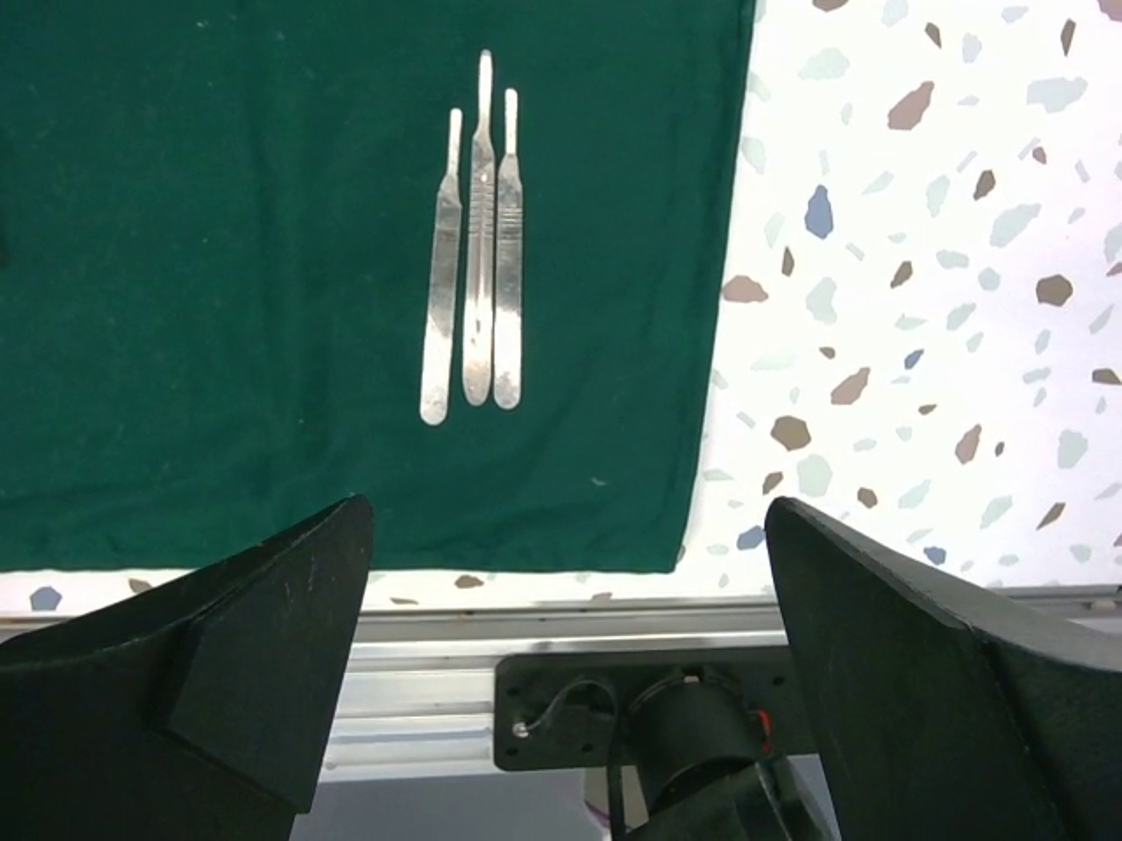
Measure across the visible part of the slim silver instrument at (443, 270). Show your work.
True span: about 12.5 cm
Endpoints: (432, 424), (455, 110)
Apparent span = sqrt((455 - 432)^2 + (424 - 110)^2) = 315 px
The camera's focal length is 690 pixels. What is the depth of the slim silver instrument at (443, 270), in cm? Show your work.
Depth = focal length * true span / apparent span = 690 * 12.5 / 315 = 27.4 cm
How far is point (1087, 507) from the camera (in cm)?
36.3
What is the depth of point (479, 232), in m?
0.271
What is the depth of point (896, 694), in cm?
9.0
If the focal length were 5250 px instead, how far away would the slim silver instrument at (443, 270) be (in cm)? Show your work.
Depth = focal length * true span / apparent span = 5250 * 12.5 / 315 = 208.3 cm
